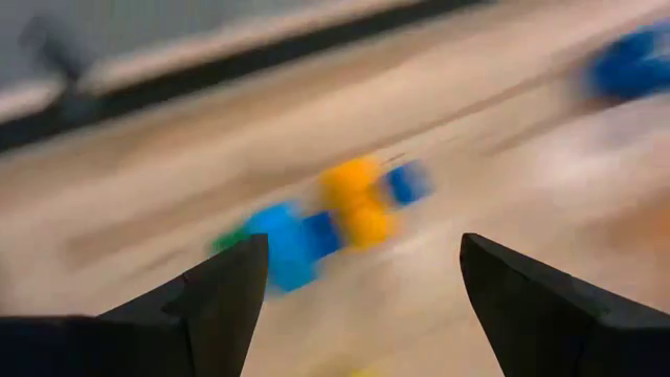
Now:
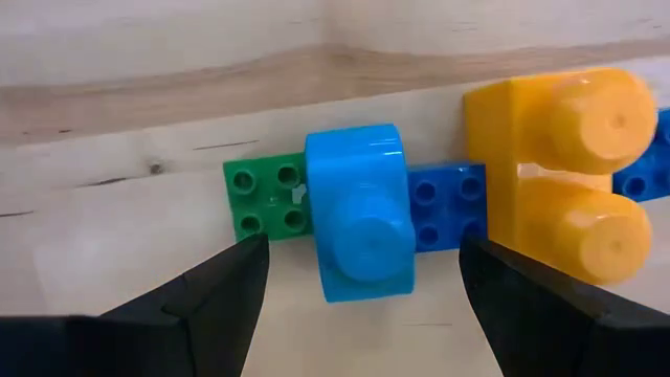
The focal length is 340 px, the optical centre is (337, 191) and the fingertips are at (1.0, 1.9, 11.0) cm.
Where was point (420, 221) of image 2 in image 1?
[311, 242]
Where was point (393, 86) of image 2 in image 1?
[278, 185]
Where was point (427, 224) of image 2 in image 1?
[314, 243]
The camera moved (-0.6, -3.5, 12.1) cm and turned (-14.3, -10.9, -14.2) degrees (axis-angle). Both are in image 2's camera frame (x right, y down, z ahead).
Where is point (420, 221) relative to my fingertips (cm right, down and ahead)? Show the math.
In image 1: (311, 242)
Lens distortion: small
Corrected for the turn = (311, 242) rotated by (14.3, 10.9, 14.2) degrees = (374, 157)
Disparity in y = 157 - 221 = -64 px
Pixels from centre = 157 - 191 = -34 px
Depth = (focal length · move down - pixels from centre · move ahead) / disparity = (340 · (-3.5) - (-34) · 12.1) / (-64) = (-1190 - (-411.4)) / (-64) = -778.6 / (-64) = 12.2 cm
Right of the camera = (x - centre x) · depth / focal length = (420 - 337) · 12.2 / 340 = 3.0 cm
Down from the camera = (y - centre y) · depth / focal length = (221 - 191) · 12.2 / 340 = 1.1 cm
Offset = (right, down, depth) - fingertips = (3.0, 1.1, 12.2) - (1.0, 1.9, 11.0) = (2.0, -0.8, 1.2) cm
If I closed now, would that point be between the fingertips? maybe
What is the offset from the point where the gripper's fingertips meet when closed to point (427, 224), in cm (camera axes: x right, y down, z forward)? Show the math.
In image 1: (314, 243)
Lens distortion: small
Corrected for the turn = (314, 243) rotated by (14.3, 10.9, 14.2) degrees = (377, 159)
Disparity in y = 159 - 224 = -65 px
Pixels from centre = 159 - 191 = -32 px
Depth = (focal length · move down - pixels from centre · move ahead) / disparity = (340 · (-3.5) - (-32) · 12.1) / (-65) = (-1190 - (-387.2)) / (-65) = -802.8 / (-65) = 12.4 cm
Right of the camera = (x - centre x) · depth / focal length = (427 - 337) · 12.4 / 340 = 3.3 cm
Down from the camera = (y - centre y) · depth / focal length = (224 - 191) · 12.4 / 340 = 1.2 cm
Offset = (right, down, depth) - fingertips = (3.3, 1.2, 12.4) - (1.0, 1.9, 11.0) = (2.3, -0.7, 1.4) cm
If I closed now, would that point be between the fingertips? no
